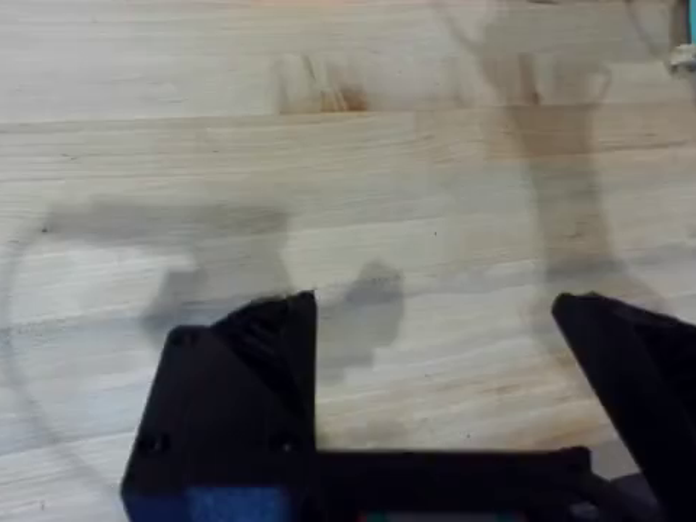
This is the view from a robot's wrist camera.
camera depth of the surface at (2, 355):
14.0 inches.
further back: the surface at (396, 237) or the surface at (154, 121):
The surface at (396, 237).
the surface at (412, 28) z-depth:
17.5 inches.
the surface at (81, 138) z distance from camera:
14.4 inches.
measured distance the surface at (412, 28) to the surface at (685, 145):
11.9 inches.
